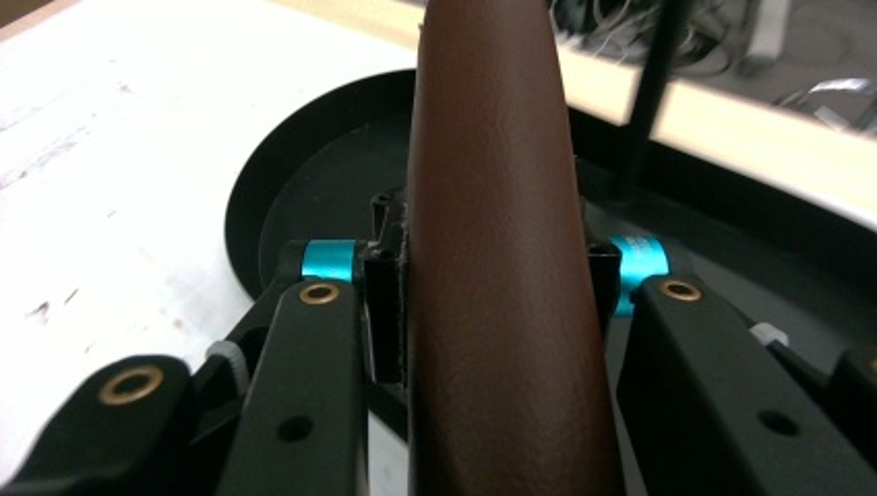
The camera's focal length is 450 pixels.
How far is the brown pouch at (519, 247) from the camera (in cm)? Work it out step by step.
Physical size ≈ 3.2 cm
Edges: (408, 250), (586, 246)
Apparent size = √((586 − 408)² + (250 − 246)²) = 178 px
Depth = focal length × physical size ÷ apparent size = 450 × 3.2 ÷ 178 = 8.1 cm
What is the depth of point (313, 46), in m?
0.31
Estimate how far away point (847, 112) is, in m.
1.00
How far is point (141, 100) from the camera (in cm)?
30.2
